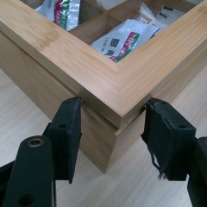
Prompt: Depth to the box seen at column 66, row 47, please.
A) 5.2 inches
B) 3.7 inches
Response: B

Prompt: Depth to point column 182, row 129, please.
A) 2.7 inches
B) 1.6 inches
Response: A

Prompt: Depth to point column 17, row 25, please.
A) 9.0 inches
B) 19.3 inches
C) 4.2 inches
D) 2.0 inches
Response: C

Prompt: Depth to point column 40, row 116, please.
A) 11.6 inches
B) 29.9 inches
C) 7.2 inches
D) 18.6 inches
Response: C

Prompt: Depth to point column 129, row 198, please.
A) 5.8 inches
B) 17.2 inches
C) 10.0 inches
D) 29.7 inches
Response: A

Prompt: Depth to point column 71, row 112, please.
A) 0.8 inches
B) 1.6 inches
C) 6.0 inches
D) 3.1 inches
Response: D

